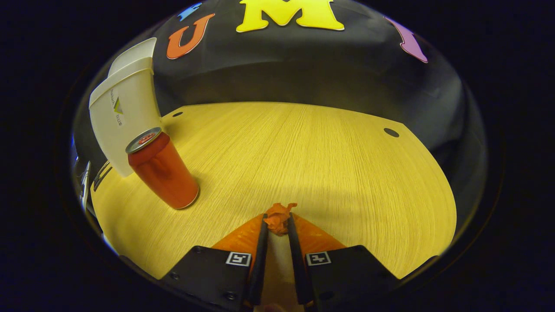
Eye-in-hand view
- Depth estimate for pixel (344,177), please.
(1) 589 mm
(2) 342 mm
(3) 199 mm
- (3)
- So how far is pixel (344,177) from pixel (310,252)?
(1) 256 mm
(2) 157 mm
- (2)
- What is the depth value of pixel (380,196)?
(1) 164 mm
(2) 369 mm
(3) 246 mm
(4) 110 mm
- (1)
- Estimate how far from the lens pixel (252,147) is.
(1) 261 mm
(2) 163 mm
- (1)
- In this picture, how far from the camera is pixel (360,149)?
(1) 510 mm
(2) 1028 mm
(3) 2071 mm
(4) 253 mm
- (4)
